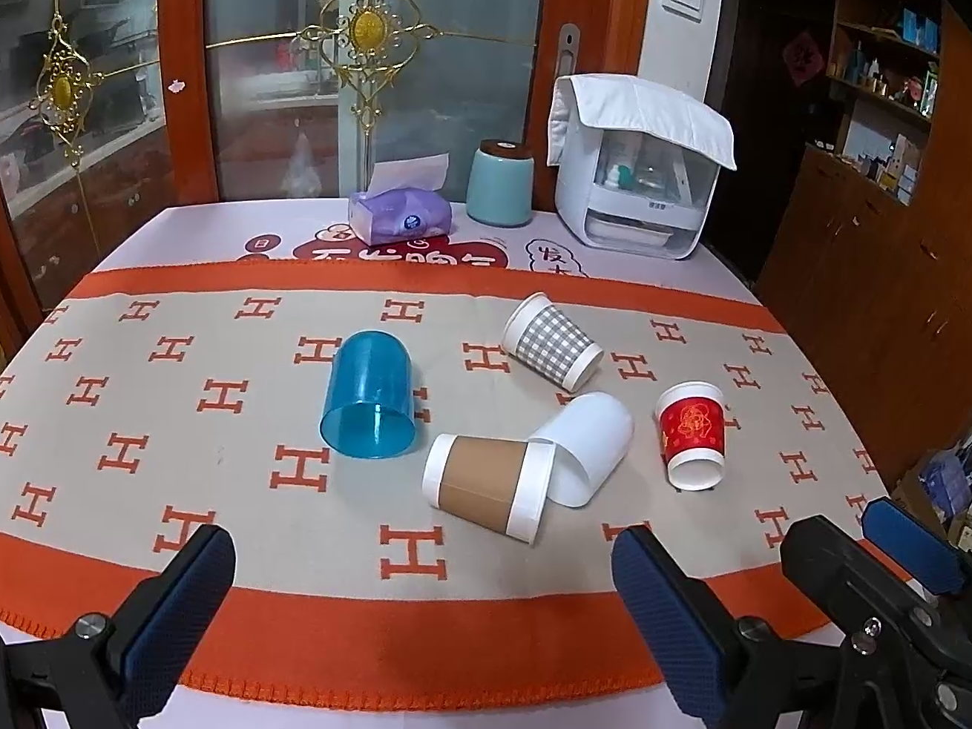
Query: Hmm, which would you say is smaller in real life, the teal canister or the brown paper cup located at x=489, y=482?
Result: brown paper cup
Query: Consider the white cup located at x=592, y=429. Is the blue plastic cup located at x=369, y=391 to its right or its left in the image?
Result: left
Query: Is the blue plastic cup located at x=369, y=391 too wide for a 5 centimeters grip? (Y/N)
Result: Y
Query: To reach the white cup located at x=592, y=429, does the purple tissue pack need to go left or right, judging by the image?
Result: right
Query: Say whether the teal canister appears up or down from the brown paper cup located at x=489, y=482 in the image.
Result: up
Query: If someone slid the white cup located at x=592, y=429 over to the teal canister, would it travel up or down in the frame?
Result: up
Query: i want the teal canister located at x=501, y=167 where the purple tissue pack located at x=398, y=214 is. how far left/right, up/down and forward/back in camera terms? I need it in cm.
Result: left 16.2; down 10.0; back 2.4
